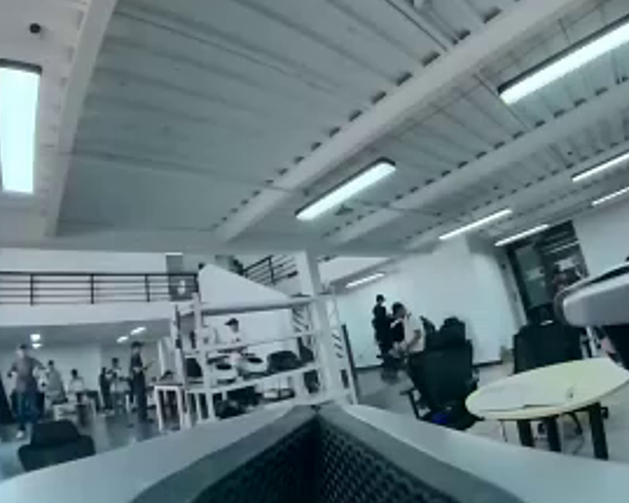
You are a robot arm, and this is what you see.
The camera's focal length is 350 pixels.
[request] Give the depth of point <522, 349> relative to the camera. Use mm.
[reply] 2742mm.
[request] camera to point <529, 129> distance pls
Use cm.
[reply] 332.5cm.
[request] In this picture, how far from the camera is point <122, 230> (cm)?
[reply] 354.2cm.
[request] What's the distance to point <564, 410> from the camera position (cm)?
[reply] 134.0cm.
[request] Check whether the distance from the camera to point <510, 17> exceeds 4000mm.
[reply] No.
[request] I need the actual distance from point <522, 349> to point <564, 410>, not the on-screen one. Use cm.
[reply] 155.1cm.
